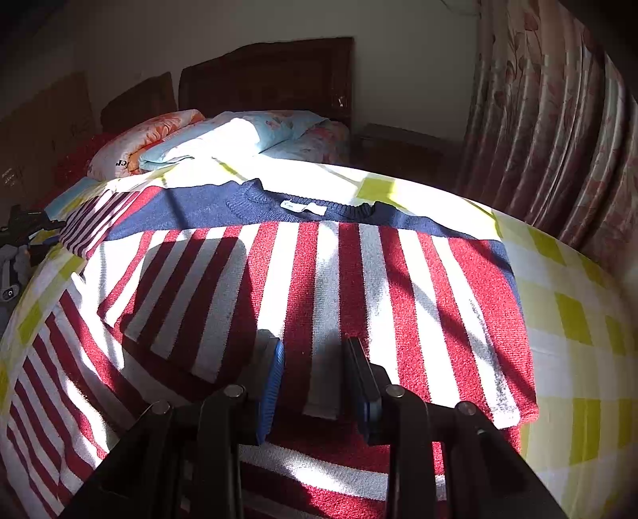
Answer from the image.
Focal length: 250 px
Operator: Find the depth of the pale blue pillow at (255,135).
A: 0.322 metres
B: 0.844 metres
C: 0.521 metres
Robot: B
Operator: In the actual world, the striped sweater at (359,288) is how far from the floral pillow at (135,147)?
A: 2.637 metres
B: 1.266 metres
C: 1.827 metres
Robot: B
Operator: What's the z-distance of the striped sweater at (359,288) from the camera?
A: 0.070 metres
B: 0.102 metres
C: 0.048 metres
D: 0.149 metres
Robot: D
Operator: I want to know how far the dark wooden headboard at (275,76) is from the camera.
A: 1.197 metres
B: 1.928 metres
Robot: A
